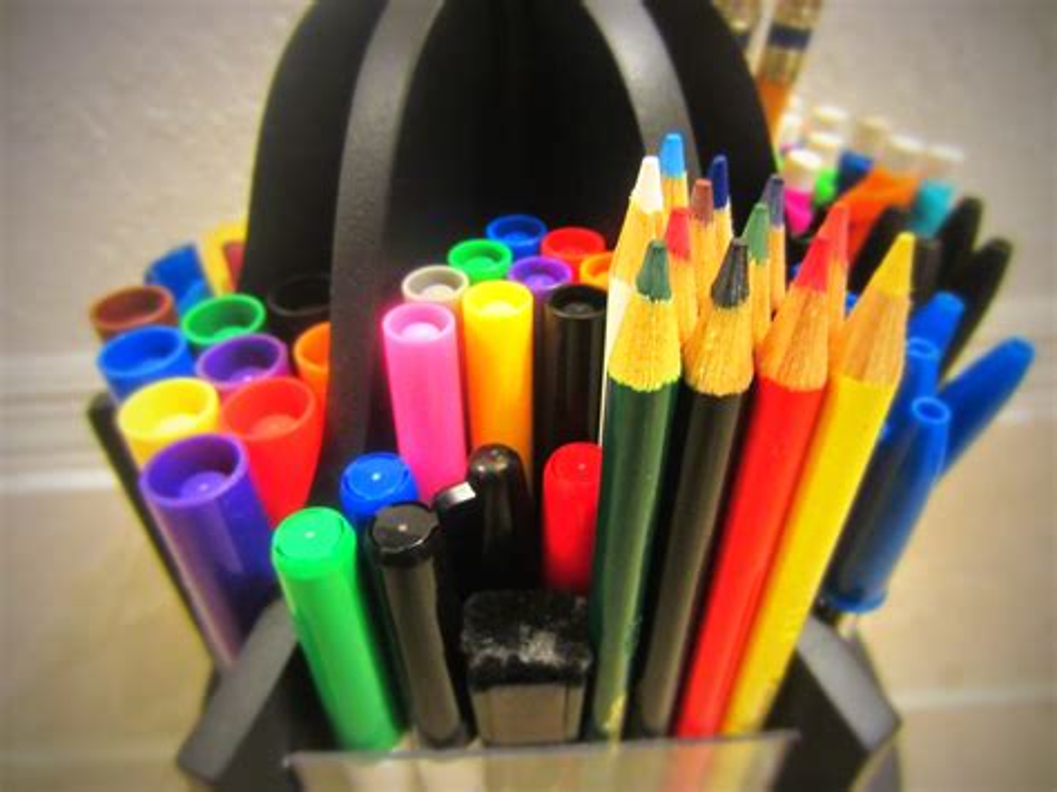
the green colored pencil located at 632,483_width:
0.007 meters.
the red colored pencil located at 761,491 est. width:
0.008 meters.
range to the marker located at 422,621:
0.131 meters.
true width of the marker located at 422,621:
0.011 meters.
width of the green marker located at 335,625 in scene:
0.011 meters.
